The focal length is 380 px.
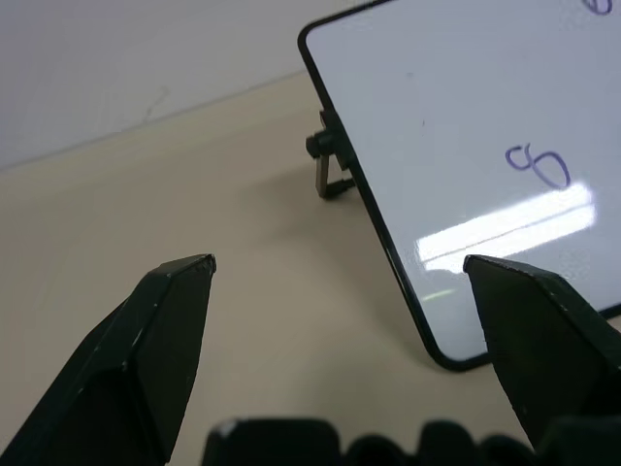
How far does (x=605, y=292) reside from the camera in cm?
15.7

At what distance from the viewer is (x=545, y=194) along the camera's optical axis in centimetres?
17.1

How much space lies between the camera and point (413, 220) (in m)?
0.173

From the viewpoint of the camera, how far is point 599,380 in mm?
60

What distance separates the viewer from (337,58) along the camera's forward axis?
7.91 inches

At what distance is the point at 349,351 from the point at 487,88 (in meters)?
0.147

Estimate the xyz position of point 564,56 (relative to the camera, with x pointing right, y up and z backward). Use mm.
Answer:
(131, 92, -190)

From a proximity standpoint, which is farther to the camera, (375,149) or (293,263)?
(293,263)

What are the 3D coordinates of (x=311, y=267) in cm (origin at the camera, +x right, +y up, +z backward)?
(0.3, -1.9, -23.7)

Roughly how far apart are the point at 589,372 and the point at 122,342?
3.03 inches

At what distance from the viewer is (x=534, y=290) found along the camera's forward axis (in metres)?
0.075

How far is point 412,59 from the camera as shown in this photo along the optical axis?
7.75 inches

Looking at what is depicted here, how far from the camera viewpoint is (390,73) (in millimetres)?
196

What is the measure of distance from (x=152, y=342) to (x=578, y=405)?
7.4cm

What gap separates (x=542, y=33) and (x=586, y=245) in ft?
0.375

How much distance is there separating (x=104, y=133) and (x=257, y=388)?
0.440 meters

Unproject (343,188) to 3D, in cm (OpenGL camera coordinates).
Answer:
(2.7, 3.6, -28.7)

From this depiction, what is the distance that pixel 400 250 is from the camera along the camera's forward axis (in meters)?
0.170

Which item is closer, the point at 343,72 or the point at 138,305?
the point at 138,305

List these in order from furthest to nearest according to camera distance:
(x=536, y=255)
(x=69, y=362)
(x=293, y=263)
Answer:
(x=293, y=263) > (x=536, y=255) > (x=69, y=362)

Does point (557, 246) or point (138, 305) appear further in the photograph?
point (557, 246)

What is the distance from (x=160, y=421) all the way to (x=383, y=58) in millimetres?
194

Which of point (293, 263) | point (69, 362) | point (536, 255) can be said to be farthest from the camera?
point (293, 263)
